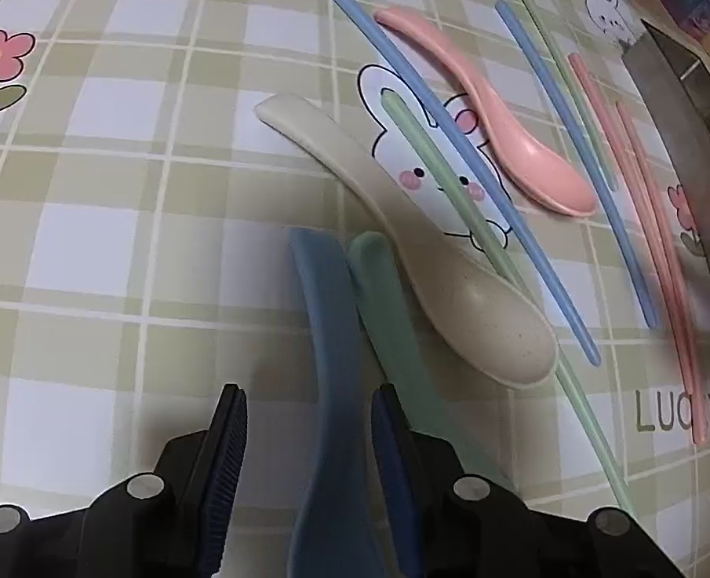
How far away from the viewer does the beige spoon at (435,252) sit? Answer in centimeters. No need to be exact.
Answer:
~18 centimetres.
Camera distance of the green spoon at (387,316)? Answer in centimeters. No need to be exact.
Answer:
~16 centimetres.
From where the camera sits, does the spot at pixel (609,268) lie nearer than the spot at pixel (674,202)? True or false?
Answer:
True.
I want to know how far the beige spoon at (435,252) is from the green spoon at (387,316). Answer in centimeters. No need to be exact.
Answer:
~3 centimetres.
